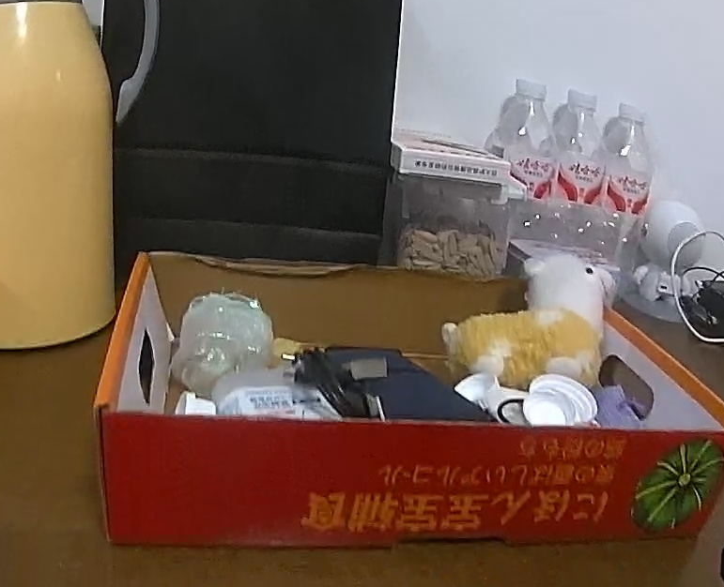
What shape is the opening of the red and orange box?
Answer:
Roughly rectangular
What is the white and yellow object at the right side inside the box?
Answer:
It is a fluffy stuffed animal.
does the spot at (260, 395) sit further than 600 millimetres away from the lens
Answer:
No.
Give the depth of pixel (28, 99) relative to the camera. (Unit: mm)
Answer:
417 millimetres.
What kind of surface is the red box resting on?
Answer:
A brown tabletop
